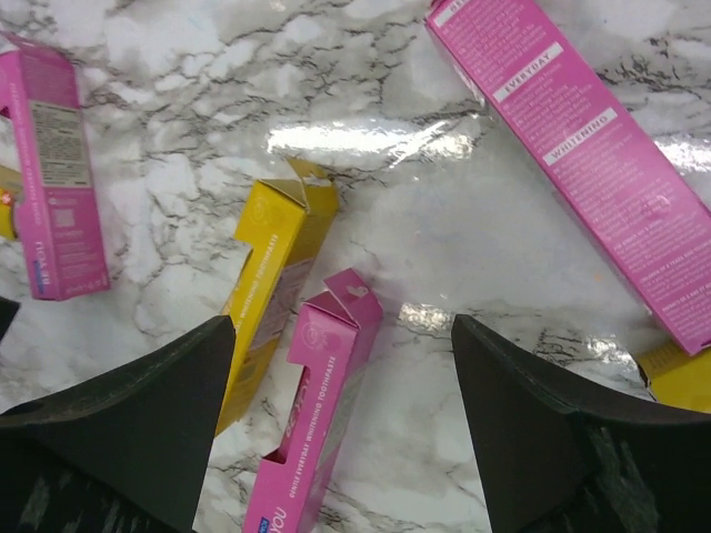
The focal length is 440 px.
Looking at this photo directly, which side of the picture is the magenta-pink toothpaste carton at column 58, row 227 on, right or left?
Left.

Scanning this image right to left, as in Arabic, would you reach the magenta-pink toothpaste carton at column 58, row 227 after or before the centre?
After.

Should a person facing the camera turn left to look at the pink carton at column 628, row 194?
Yes.

